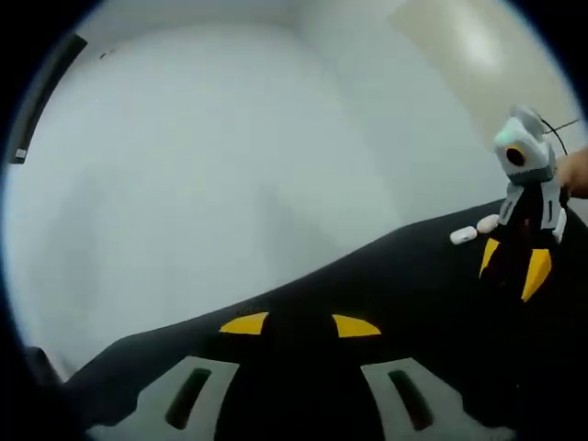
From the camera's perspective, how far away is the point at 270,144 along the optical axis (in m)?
0.635

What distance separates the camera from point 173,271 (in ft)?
1.503

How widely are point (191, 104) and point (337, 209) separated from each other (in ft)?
2.260

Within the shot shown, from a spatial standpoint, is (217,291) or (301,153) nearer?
(217,291)

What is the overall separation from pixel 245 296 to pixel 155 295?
0.924 feet

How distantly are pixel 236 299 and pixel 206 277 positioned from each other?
0.359ft

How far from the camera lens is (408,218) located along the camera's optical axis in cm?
77.7

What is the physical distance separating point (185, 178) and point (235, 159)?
17.5cm

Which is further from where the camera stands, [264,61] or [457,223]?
[264,61]

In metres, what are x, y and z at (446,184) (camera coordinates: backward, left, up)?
(-0.579, -0.551, 0.161)

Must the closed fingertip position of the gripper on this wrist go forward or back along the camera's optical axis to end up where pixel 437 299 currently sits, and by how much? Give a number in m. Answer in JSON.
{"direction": "forward", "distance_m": 0.042}

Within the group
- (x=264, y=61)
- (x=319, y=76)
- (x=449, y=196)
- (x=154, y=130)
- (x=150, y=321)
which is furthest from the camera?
(x=319, y=76)

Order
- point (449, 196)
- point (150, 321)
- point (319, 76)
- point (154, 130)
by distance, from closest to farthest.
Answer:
point (150, 321)
point (154, 130)
point (449, 196)
point (319, 76)

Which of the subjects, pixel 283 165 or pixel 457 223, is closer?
pixel 457 223

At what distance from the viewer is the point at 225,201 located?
1.804 feet

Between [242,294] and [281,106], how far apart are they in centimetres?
70.8

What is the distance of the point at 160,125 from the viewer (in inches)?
18.85

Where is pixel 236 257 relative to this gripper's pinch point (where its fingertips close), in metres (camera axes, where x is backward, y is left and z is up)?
(-0.416, 0.186, -0.041)

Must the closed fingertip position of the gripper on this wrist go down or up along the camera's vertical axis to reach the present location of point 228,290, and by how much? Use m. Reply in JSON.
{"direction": "down", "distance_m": 0.136}

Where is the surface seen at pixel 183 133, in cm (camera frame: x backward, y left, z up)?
(-51.4, 39.9, 31.3)

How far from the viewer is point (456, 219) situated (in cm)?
47.2

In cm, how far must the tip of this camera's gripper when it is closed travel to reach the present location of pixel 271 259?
46.8

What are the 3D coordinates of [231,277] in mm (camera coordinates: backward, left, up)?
(-525, 204, -149)

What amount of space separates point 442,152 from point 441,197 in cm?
17.3

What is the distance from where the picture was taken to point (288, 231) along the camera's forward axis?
61.4 centimetres

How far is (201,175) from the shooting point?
1.734 feet

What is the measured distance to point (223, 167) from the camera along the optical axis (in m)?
0.561
